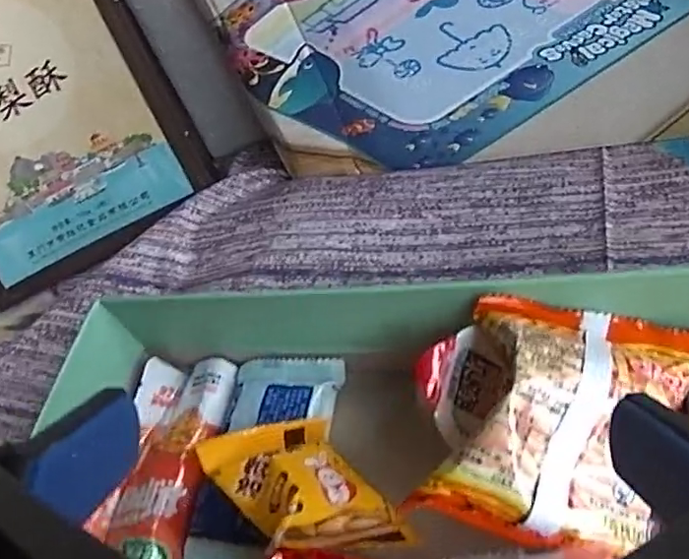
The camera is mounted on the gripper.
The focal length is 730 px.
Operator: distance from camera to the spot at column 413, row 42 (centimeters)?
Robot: 33.0 cm
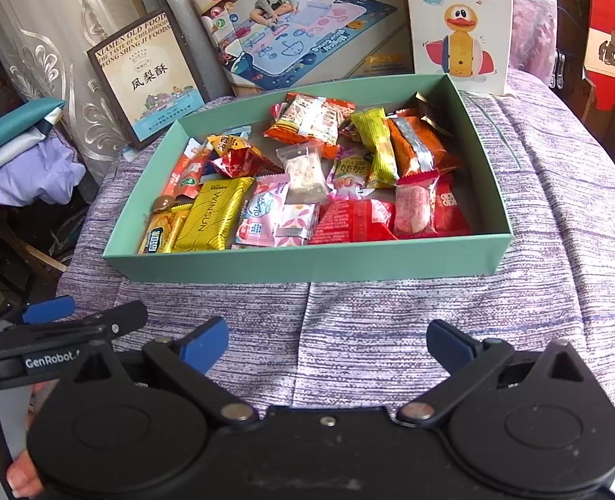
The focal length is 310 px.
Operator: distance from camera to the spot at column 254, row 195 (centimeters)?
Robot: 30.3 cm
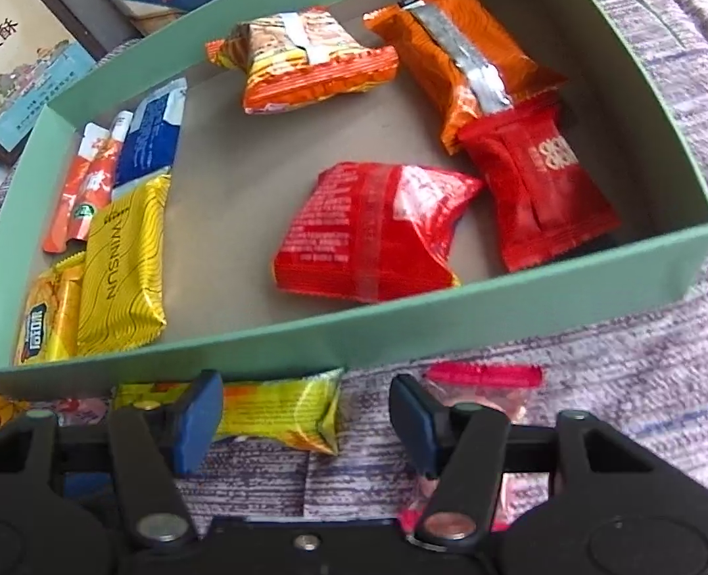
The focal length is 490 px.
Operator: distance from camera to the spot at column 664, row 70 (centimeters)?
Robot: 19.4 cm
